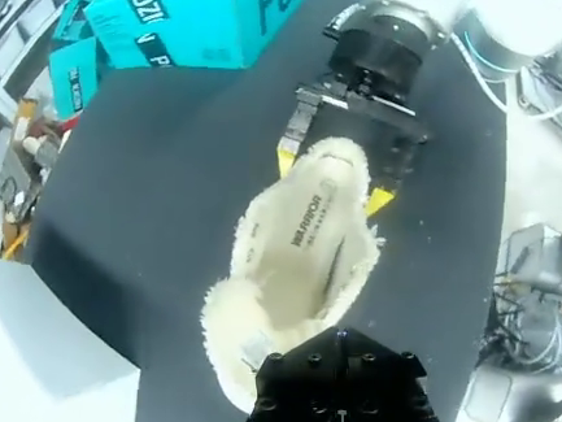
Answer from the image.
Input: Range to point (133, 146)?
Output: 13.0 inches.
Input: Along the viewing direction, how far away is point (356, 0)?
Output: 15.6 inches.
Input: For this photo, is point (239, 48) or point (155, 75) closer to the camera?
Output: Point (239, 48).
Input: Compare point (117, 290) with point (365, 21): which one is closer to the camera?
Output: Point (365, 21).
Input: If I drew a straight line from point (155, 75) to point (356, 0), how long would it be?
Output: 14.9 inches.
Input: I want to know how far point (171, 203) is from the camera.
Output: 11.8 inches.
Input: Point (133, 146) is how far from point (171, 203)?
Output: 4.6 inches.
